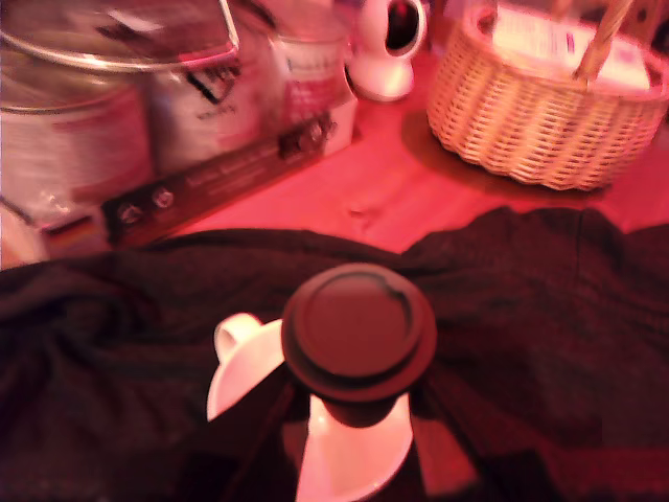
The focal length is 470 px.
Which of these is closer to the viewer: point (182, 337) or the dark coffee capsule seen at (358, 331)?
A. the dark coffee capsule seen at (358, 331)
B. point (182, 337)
A
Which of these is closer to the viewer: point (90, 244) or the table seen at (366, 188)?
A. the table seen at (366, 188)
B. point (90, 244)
B
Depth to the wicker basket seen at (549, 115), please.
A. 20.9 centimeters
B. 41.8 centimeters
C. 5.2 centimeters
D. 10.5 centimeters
B
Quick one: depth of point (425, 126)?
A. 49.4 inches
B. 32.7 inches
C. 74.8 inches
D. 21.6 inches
D
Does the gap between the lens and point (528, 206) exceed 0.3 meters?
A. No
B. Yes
B
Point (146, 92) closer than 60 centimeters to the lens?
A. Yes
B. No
A
